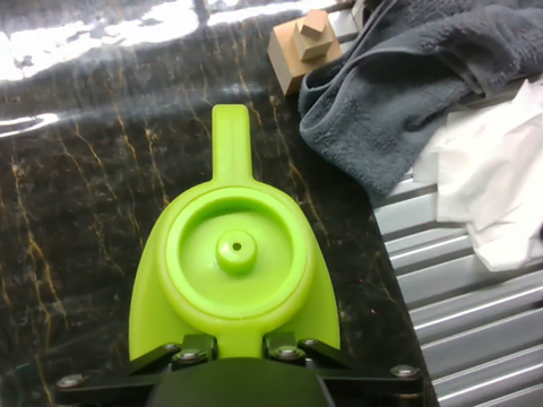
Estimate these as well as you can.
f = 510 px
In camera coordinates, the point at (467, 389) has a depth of 0.573 m.
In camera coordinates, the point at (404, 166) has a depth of 0.569 m.
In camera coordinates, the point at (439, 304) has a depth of 0.581 m.
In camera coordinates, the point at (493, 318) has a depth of 0.587 m.
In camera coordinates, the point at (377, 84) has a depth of 0.547 m.
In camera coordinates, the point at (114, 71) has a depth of 0.568 m.
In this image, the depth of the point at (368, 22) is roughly 0.554 m.
